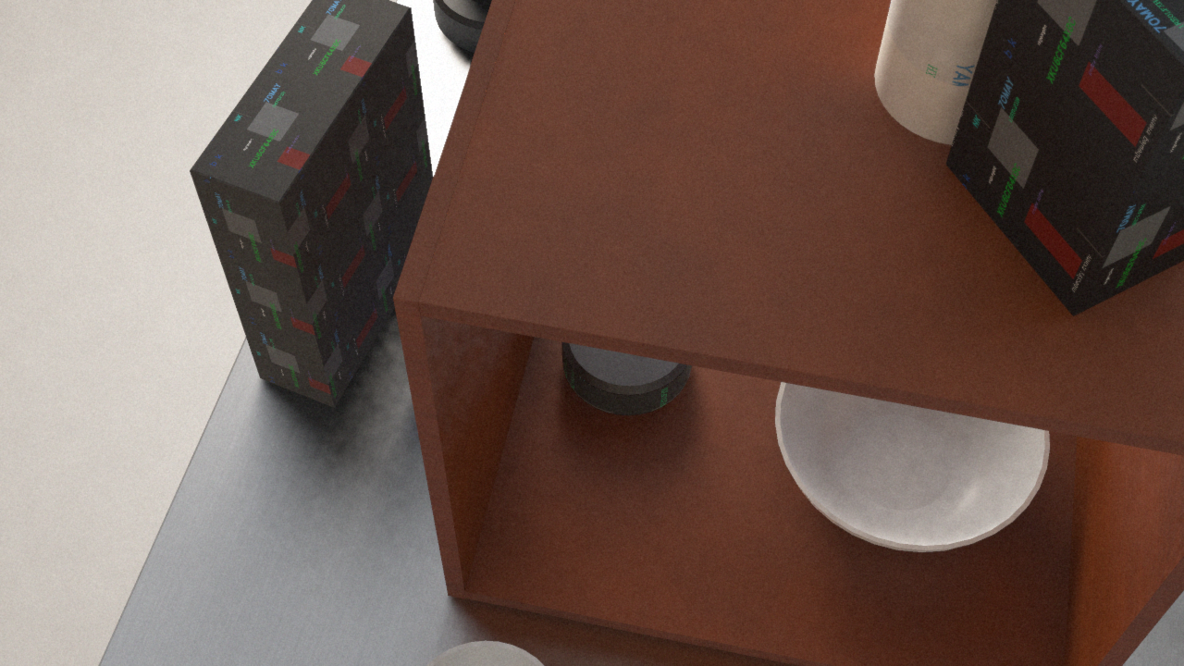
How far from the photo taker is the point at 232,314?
179.1cm

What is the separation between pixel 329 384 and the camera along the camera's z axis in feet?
3.330

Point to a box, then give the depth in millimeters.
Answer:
(321, 191), 896 millimeters

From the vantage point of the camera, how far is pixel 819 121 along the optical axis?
74.3 centimetres

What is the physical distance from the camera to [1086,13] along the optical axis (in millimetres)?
591

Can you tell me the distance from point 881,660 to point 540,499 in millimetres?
228

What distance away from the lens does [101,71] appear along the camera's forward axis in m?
1.980

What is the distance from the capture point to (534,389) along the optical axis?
103.4cm

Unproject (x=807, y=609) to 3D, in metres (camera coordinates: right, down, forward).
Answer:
(0.129, 0.166, 0.955)

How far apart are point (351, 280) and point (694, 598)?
28.7cm

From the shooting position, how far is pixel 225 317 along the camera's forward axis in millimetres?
1788

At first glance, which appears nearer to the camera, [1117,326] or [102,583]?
[1117,326]

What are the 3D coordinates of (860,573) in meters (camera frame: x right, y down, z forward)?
(0.164, 0.147, 0.967)

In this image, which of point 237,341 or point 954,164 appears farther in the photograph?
point 237,341

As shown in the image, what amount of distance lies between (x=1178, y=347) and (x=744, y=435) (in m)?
0.377

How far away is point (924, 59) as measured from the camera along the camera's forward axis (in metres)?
0.701

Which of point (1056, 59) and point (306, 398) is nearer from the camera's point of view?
point (1056, 59)

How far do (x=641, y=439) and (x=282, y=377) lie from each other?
237mm
